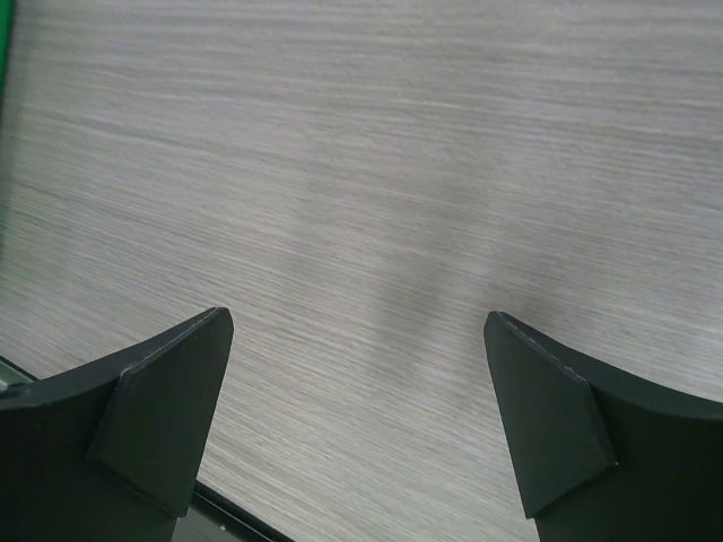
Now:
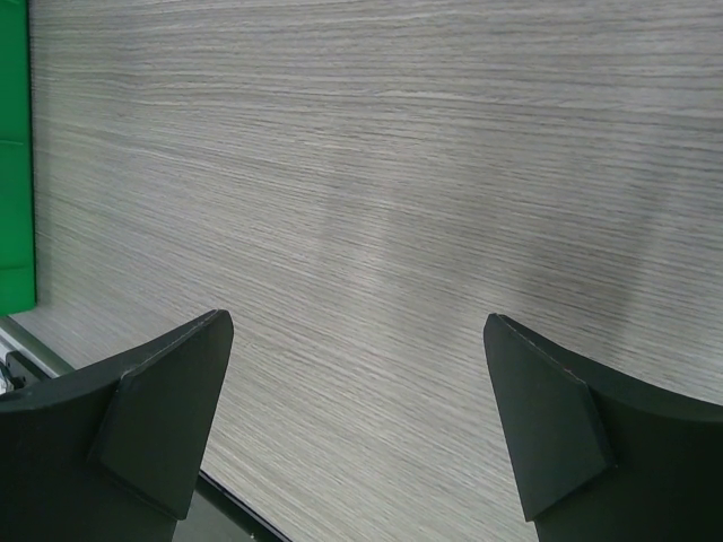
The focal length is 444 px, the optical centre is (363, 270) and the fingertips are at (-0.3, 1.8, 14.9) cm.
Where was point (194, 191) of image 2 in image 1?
[192, 179]
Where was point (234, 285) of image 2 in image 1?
[228, 269]
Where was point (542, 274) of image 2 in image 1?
[525, 252]
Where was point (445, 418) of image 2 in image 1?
[436, 382]
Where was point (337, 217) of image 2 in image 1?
[341, 204]
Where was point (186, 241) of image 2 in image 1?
[178, 227]
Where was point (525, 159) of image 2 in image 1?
[512, 158]
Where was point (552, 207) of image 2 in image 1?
[534, 197]
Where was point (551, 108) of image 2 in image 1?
[534, 120]
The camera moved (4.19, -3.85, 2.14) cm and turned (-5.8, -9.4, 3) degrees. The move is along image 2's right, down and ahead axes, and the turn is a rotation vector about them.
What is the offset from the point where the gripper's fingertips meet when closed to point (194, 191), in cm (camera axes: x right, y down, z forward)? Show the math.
Same point in image 1: (192, 179)
Lens distortion: small
Without the rotation = (192, 179) rotated by (5.8, 9.4, -3) degrees = (263, 144)
Disparity in x = 263 - 194 = 69 px
Pixels from centre = 263 - 363 = -100 px
Depth = (focal length * move right - pixels from centre * move ahead) / disparity = (444 * 4.19 - (-100) * 2.14) / 69 = (1860.36 - (-214)) / 69 = 2074.36 / 69 = 30.1 cm
Right of the camera = (x - centre x) * depth / focal length = (194 - 363) * 30.1 / 444 = -11.5 cm
Down from the camera = (y - centre y) * depth / focal length = (191 - 270) * 30.1 / 444 = -5.4 cm
From the fingertips = (right, down, depth) - fingertips = (-11.5, -5.4, 30.1) - (-0.3, 1.8, 14.9) = (-11.2, -7.2, 15.2) cm
Between the fingers? no
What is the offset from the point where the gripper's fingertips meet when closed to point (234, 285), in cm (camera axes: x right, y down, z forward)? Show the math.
Same point in image 1: (228, 269)
Lens distortion: small
Without the rotation = (228, 269) rotated by (5.8, 9.4, -3) degrees = (303, 230)
Disparity in x = 303 - 234 = 69 px
Pixels from centre = 303 - 363 = -60 px
Depth = (focal length * move right - pixels from centre * move ahead) / disparity = (444 * 4.19 - (-60) * 2.14) / 69 = (1860.36 - (-128.4)) / 69 = 1988.76 / 69 = 28.8 cm
Right of the camera = (x - centre x) * depth / focal length = (234 - 363) * 28.8 / 444 = -8.4 cm
Down from the camera = (y - centre y) * depth / focal length = (285 - 270) * 28.8 / 444 = 1.0 cm
From the fingertips = (right, down, depth) - fingertips = (-8.4, 1.0, 28.8) - (-0.3, 1.8, 14.9) = (-8.1, -0.8, 13.9) cm
Between the fingers? no
